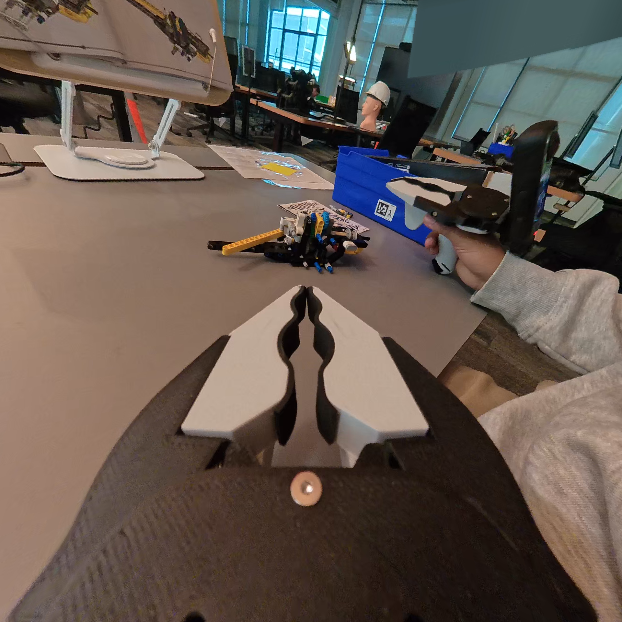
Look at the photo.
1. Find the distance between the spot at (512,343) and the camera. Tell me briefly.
The spot at (512,343) sits about 1594 mm away.
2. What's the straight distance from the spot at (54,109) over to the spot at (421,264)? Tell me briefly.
roughly 2487 mm
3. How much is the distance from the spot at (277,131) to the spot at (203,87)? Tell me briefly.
About 2298 mm apart.
